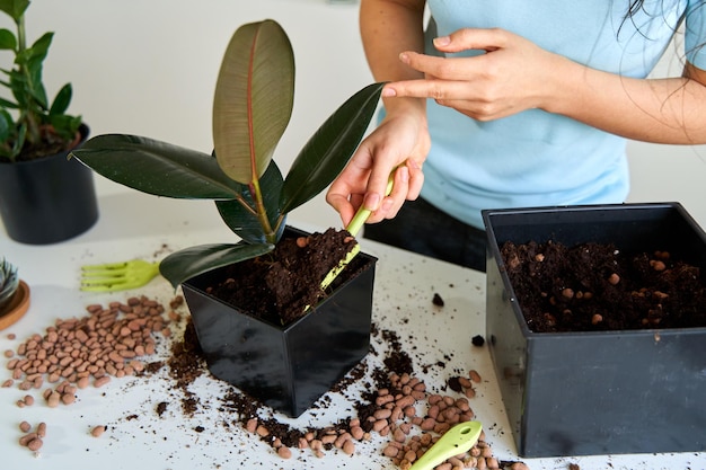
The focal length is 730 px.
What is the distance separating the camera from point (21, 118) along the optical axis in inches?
50.9

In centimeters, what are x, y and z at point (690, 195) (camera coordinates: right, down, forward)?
(94, -11, 202)

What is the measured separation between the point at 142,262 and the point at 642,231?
80cm

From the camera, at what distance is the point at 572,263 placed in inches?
38.1

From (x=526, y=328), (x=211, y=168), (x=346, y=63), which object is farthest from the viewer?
(x=346, y=63)

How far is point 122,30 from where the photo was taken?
2711 mm

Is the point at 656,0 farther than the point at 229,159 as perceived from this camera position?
Yes

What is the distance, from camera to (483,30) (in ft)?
3.16

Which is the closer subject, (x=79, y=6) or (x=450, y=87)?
(x=450, y=87)

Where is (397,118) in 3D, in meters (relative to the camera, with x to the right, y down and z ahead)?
(0.06, -0.17, 1.06)

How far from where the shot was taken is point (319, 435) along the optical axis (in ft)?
2.98

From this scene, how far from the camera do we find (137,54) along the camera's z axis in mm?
2682

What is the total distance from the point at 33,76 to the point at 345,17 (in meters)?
1.59

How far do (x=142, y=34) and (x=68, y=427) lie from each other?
2.08m

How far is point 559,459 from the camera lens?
0.87 metres

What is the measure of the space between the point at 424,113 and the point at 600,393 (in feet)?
1.68

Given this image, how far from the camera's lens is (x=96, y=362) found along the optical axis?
104 cm

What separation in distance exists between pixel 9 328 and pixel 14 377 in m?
0.12

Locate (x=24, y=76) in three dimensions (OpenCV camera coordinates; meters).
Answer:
(-0.56, -0.27, 1.24)

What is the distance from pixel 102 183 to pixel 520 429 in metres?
1.22

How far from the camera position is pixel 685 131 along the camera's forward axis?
1.05 metres

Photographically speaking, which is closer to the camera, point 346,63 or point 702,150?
point 702,150

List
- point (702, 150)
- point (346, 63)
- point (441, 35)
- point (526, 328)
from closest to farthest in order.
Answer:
point (526, 328) → point (441, 35) → point (702, 150) → point (346, 63)
